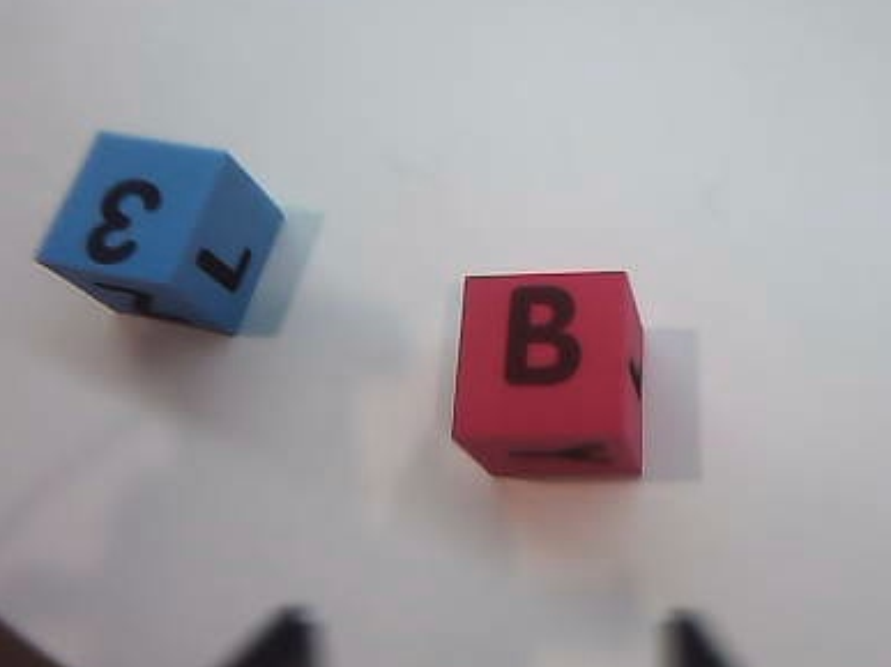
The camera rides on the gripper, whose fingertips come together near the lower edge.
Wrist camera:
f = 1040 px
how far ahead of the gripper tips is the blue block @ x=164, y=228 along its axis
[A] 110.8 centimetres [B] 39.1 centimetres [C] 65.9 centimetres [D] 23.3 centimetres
D
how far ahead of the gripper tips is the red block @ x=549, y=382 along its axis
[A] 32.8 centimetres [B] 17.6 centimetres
B
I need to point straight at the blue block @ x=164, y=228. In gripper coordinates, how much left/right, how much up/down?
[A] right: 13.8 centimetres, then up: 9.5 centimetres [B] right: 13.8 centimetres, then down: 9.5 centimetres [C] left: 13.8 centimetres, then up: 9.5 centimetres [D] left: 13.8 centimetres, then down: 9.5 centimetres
D
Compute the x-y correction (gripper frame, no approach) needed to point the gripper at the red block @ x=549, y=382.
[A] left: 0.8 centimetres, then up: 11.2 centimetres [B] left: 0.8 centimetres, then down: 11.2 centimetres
B
